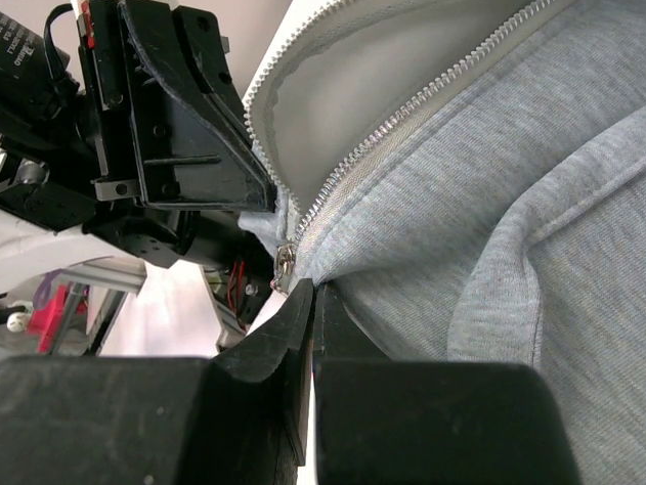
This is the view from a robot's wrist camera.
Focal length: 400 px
### In this picture, how far from the camera is the jacket at x=508, y=202? No need to be exact. Answer in a sentence.
The jacket at x=508, y=202 has a depth from the camera of 6 inches.

### Does the spot at pixel x=441, y=247 lie beyond 2.5 inches of the camera? Write 1 for yes and 0 for no.
1

### Between the spot at pixel x=508, y=210 and the spot at pixel x=171, y=334, which is at greater depth? Answer in a sentence.
Given the spot at pixel x=508, y=210 and the spot at pixel x=171, y=334, the farther one from the lens is the spot at pixel x=171, y=334.

